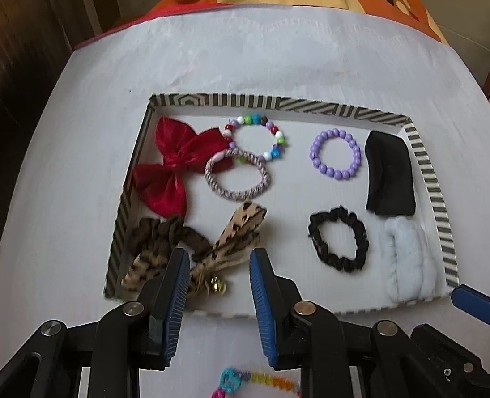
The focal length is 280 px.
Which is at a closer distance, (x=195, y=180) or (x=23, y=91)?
(x=195, y=180)

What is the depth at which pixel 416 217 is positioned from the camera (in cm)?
27.9

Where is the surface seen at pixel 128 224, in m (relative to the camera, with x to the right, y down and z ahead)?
(-0.106, 0.024, 0.232)

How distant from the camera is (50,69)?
0.415 m

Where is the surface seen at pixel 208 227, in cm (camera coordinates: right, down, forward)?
(-3.4, 2.7, 25.6)

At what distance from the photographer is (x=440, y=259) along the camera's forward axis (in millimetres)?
239

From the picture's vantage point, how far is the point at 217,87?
1.121 ft

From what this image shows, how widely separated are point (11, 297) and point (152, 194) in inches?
7.76

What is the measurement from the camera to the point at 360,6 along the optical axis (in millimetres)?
370

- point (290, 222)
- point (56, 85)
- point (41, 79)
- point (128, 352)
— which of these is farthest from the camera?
point (41, 79)

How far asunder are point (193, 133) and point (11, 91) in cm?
36.2

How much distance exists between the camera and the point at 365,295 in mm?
236

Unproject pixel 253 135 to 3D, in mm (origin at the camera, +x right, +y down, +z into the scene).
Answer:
(10, -73, 310)

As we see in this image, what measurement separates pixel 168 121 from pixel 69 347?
0.784 ft

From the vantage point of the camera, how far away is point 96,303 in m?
0.212

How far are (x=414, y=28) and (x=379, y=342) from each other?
1.868 feet

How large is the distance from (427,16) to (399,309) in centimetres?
64.7

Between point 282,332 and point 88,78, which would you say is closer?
point 282,332

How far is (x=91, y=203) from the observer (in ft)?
0.837

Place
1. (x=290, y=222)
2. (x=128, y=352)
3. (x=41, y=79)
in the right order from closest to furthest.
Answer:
(x=128, y=352)
(x=290, y=222)
(x=41, y=79)

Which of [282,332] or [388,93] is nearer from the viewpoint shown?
[282,332]

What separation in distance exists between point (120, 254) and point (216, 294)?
0.090 metres

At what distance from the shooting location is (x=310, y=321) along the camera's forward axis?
7.5 cm
